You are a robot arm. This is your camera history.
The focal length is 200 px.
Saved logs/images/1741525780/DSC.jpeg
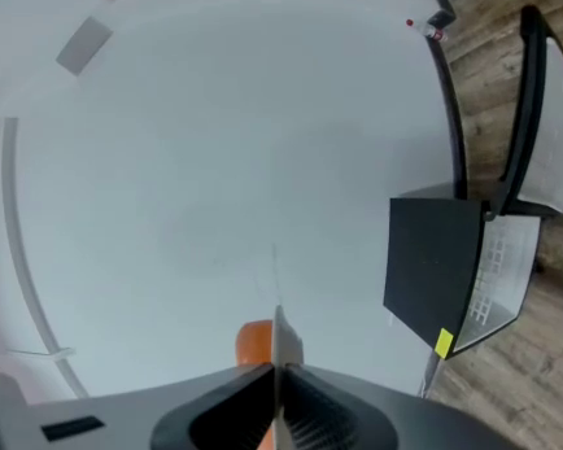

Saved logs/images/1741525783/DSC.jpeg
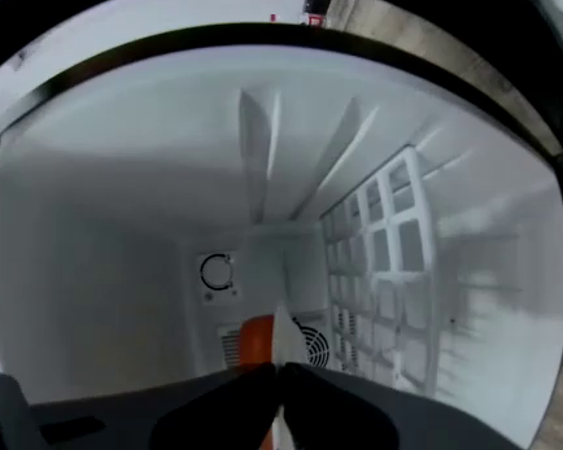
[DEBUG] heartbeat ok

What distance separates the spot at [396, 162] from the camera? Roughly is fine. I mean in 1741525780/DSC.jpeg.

647 millimeters

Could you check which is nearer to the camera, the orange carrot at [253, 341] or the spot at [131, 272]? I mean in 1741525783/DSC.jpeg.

The orange carrot at [253, 341]

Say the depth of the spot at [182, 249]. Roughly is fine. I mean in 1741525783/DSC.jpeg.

226 millimeters

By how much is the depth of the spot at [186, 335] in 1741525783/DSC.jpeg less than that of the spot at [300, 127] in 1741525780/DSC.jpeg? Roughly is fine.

409 millimeters

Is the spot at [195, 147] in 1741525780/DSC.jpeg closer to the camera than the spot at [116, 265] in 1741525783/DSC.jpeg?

No

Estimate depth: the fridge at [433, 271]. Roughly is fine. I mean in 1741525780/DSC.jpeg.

434 millimeters

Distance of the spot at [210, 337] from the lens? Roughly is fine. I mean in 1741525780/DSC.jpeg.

631 millimeters

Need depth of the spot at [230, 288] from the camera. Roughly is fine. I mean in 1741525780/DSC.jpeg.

626 millimeters

